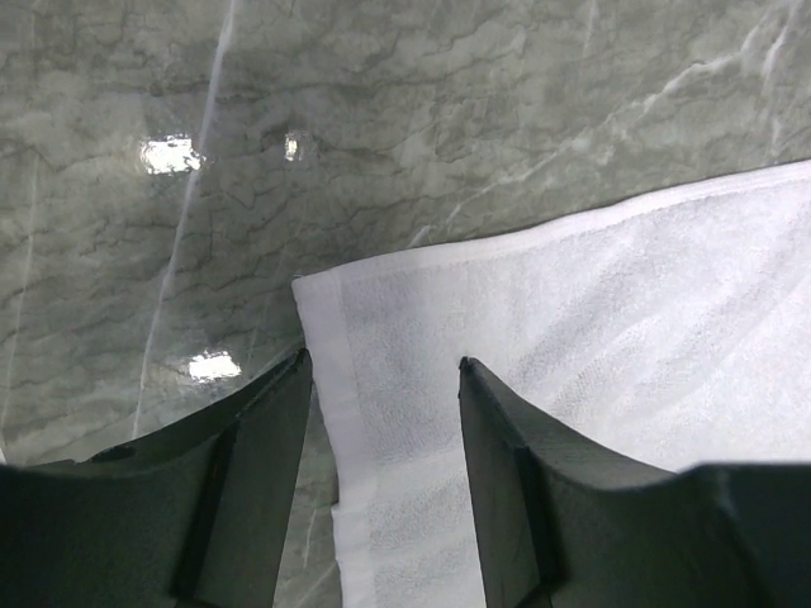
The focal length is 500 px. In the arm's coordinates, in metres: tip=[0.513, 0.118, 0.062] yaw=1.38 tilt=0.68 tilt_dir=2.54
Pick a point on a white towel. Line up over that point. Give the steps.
White towel: pixel (649, 317)
Spot straight below the gripper: (352, 321)
Offset right in the image ≈ 0.145 m
Offset up in the image ≈ -0.011 m
Image right, in the arm's axes = (cos(yaw), sin(yaw)) = (cos(1.38), sin(1.38)) = (0.190, 0.982)
Image up, in the arm's axes = (-sin(yaw), cos(yaw)) = (-0.982, 0.190)
Move = offset right × image right + offset up × image up = 0.145 × (0.190, 0.982) + (-0.011) × (-0.982, 0.190) = (0.038, 0.140) m
Goal = tip + move = (0.513, 0.118) + (0.038, 0.140) = (0.551, 0.258) m
Length of the move = √(0.038² + 0.140²) = 0.145 m
Lined up before the move (within 0.02 m)? 0.145 ≥ 0.02, so no
